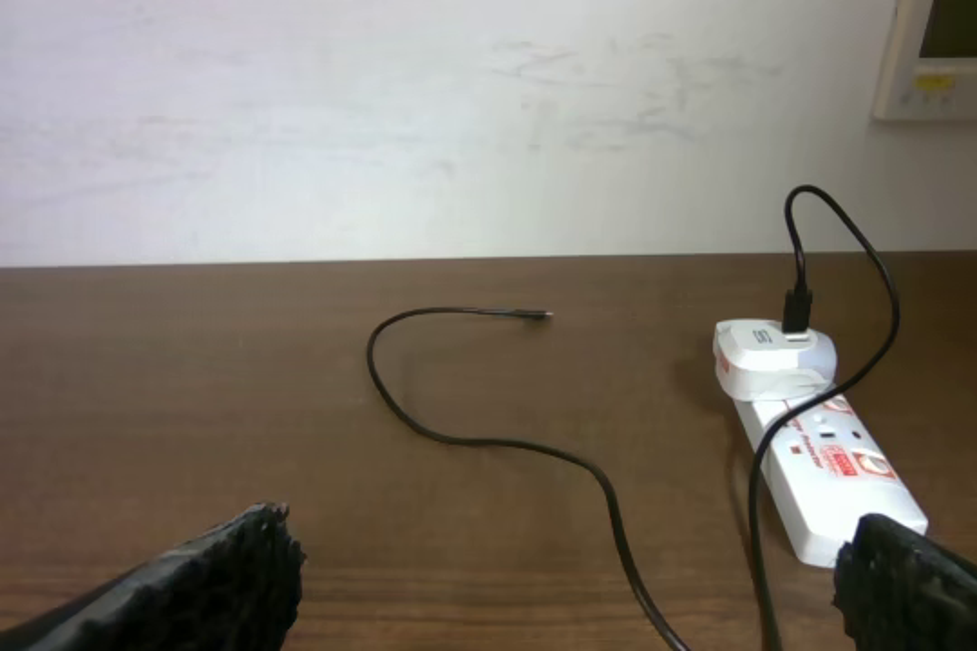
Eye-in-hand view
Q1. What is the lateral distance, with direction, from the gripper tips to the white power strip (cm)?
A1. I need to move sideways to line up with the white power strip, and the move is 13.3 cm to the right.

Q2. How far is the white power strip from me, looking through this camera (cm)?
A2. The white power strip lies at roughly 30.6 cm from the camera.

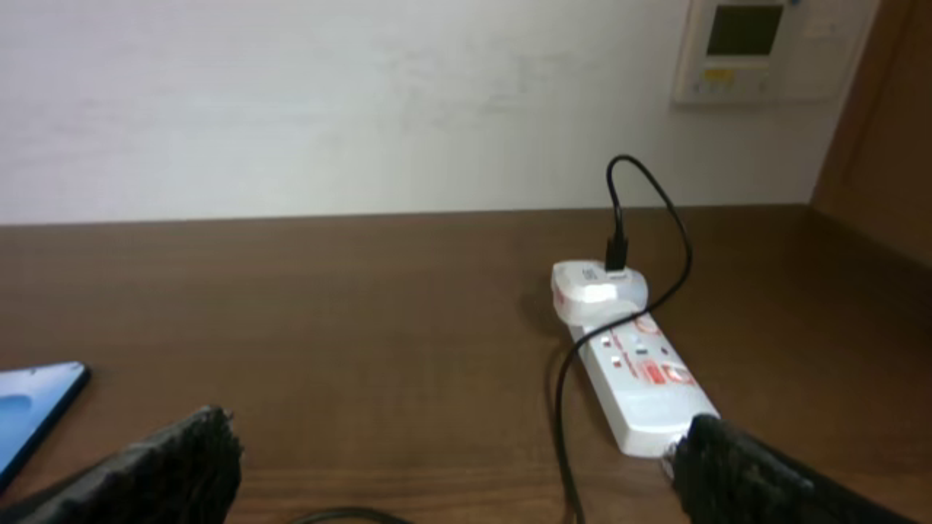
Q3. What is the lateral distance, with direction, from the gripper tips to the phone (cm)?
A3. I need to move sideways to line up with the phone, and the move is 29.9 cm to the left.

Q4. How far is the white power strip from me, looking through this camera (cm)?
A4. The white power strip lies at roughly 30.6 cm from the camera.

